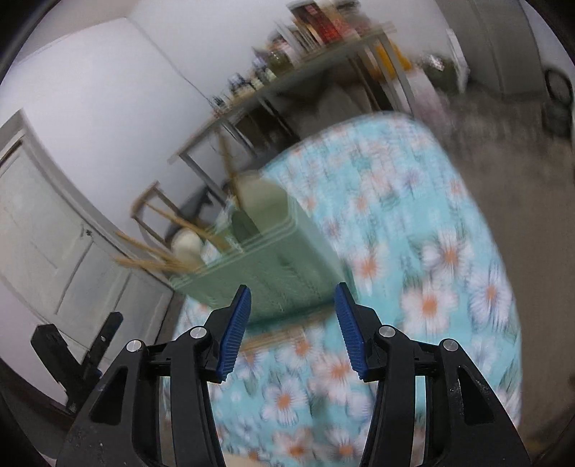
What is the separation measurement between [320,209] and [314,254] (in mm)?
205

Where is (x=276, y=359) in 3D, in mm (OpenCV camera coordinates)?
(-22, 158, 251)

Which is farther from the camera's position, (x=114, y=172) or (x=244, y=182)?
(x=114, y=172)

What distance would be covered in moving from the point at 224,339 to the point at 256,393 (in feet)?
0.733

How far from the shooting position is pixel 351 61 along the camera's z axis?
119.6cm

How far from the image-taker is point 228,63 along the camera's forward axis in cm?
154.9

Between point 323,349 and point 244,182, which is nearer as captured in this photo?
point 244,182

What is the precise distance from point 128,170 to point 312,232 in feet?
5.180

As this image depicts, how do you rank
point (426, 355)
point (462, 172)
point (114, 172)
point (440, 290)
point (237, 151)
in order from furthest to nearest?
point (237, 151) → point (114, 172) → point (462, 172) → point (440, 290) → point (426, 355)

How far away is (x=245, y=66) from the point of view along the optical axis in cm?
157.2

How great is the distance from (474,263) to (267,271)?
0.729 feet

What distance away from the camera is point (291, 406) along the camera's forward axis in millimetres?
197

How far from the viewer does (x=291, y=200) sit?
7.70 inches

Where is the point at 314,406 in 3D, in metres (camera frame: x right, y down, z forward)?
(0.022, 0.184, 0.186)

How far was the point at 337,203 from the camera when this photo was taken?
36.7cm

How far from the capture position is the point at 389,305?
0.218m

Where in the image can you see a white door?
[47,230]

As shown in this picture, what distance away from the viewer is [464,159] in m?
0.820
